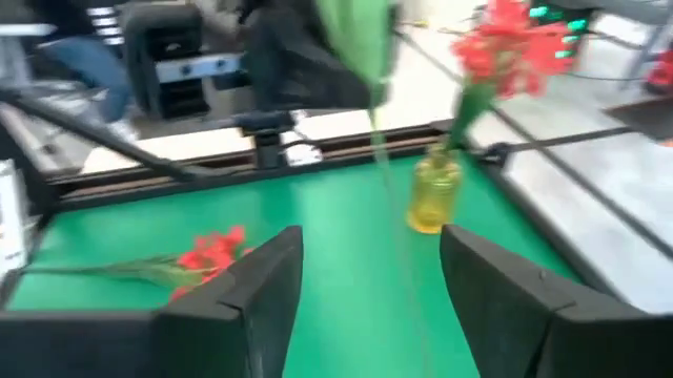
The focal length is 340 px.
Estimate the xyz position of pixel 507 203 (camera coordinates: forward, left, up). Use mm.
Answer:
(554, -281, -26)

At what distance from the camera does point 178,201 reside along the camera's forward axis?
1.891 ft

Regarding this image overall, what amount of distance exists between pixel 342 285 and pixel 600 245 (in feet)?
5.22

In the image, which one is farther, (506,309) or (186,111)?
(186,111)

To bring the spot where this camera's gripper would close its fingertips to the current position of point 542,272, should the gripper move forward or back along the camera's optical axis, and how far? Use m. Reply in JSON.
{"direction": "back", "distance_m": 0.037}

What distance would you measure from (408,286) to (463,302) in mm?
372

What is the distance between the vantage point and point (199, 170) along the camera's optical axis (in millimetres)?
587

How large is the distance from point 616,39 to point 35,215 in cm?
402.9

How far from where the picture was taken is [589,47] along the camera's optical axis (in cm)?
313.5

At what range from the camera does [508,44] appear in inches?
12.58

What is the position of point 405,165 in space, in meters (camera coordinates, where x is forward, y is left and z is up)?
(0.635, -0.131, 0.040)

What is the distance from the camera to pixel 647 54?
98.88 inches

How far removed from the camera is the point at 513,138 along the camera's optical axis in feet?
7.13

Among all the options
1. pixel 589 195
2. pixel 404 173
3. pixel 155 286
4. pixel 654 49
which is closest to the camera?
pixel 155 286

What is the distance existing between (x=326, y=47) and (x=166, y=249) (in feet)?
1.37

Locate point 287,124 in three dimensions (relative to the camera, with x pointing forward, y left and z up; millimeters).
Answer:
(560, 77, 103)

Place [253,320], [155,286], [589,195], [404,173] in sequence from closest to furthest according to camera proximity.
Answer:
1. [253,320]
2. [155,286]
3. [404,173]
4. [589,195]

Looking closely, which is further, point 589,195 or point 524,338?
point 589,195

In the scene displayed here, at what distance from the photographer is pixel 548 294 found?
6.3cm

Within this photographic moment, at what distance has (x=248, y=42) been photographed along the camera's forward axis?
0.20m

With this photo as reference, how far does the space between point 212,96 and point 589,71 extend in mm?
3550

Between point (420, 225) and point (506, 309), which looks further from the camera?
point (420, 225)

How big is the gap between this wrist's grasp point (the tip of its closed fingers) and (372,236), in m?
0.41

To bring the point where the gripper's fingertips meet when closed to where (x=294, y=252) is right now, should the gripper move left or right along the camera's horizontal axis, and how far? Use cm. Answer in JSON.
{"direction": "left", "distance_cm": 2.1}

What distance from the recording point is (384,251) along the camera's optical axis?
0.49 m

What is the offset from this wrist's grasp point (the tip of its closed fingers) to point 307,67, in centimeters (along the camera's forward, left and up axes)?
(8.7, 2.6, 8.7)

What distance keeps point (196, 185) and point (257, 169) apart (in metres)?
0.11
